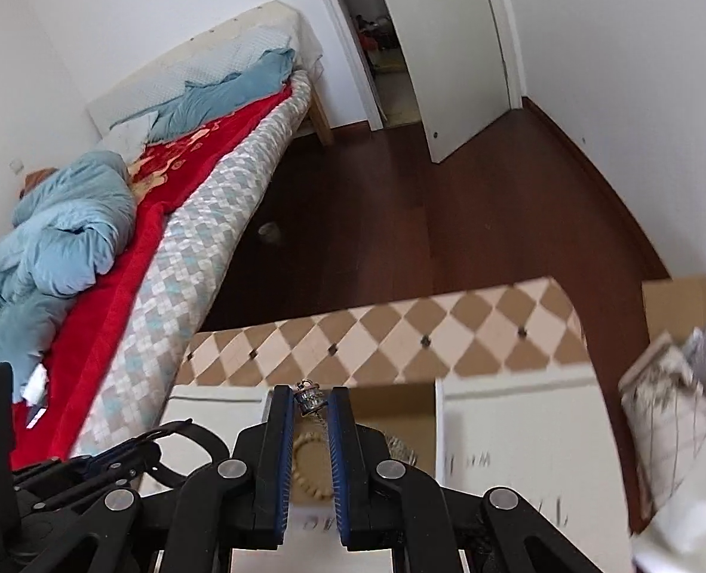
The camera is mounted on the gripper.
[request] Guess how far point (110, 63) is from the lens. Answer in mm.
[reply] approx. 1726 millimetres
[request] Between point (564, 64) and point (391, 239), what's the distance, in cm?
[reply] approx. 109.7 centimetres
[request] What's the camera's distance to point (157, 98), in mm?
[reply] approx. 1830 millimetres
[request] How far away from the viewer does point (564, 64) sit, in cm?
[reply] approx. 114.8 centimetres
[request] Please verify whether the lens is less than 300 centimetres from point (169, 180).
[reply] yes
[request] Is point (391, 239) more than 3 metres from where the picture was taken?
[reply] no
